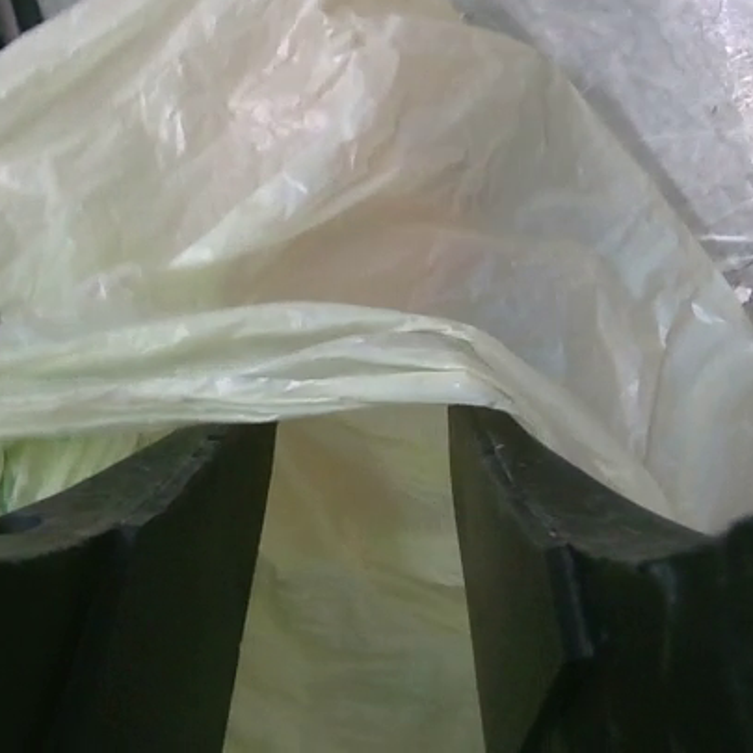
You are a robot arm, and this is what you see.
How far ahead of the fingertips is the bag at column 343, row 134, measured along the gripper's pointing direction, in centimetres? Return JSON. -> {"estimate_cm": 5.6}
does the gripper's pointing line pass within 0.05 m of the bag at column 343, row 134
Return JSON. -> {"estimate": true}
